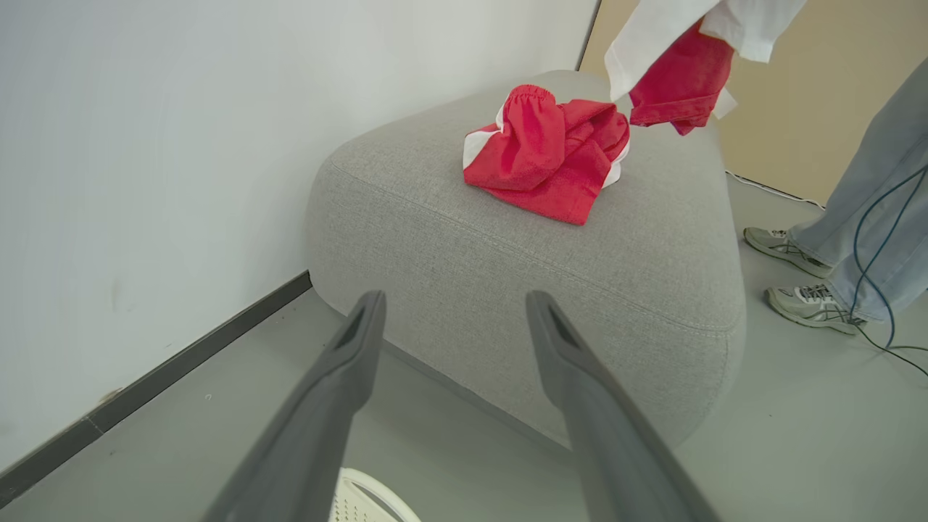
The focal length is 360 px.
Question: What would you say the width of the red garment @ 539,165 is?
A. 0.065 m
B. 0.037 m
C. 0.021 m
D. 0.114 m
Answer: D.

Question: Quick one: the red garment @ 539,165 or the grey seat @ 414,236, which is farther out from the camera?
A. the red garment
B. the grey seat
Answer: B.

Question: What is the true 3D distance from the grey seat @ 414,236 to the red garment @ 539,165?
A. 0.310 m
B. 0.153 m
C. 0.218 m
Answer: B.

